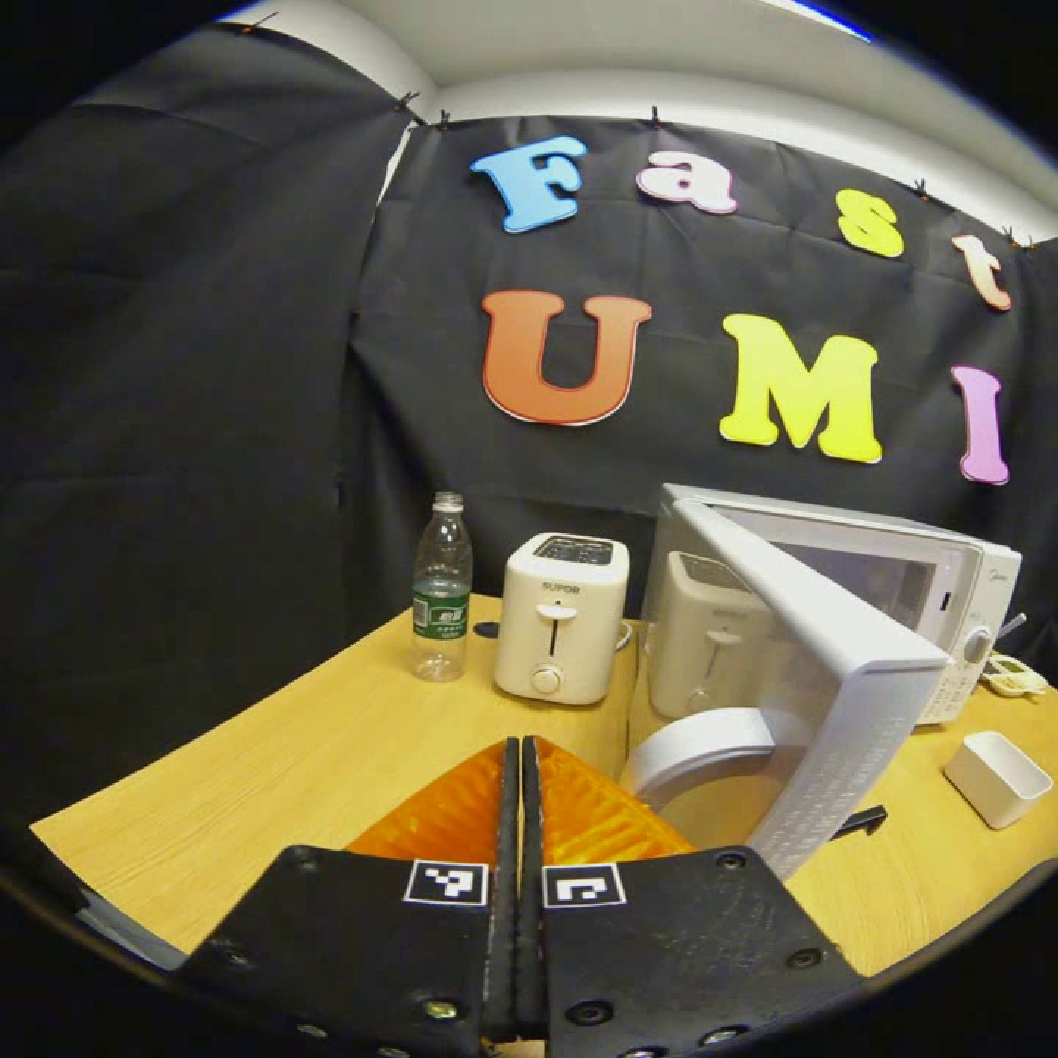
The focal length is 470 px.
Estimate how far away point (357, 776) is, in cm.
29.1
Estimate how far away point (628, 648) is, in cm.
58.3
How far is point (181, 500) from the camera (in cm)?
54.0
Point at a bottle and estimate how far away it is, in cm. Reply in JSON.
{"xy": [445, 560], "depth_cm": 45.0}
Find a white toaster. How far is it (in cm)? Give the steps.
Location: (563, 582)
Edge pixels: (503, 611), (622, 626)
Size in the image = √((622 - 503)² + (626 - 611)²) = 120 px
Real size ≈ 11.4 cm
Distance = focal length × real size / size in the image = 470 × 11.4 / 120 = 44.6 cm
